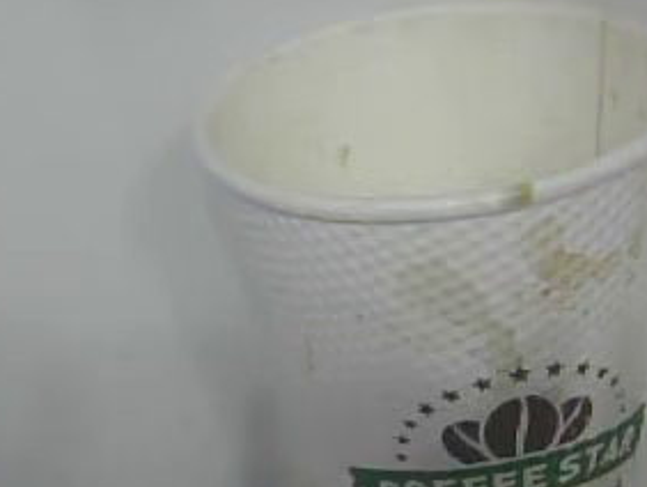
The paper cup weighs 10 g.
Which of the spot at (363, 95) and the spot at (95, 433) is at the front, depth-wise?
Answer:
the spot at (363, 95)
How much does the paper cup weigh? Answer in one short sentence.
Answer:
The paper cup weighs 10 g.
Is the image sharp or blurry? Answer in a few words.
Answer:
Somewhat blurry
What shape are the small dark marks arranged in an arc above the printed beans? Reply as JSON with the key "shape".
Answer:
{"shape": "star"}
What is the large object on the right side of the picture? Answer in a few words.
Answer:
A white paper coffee cup
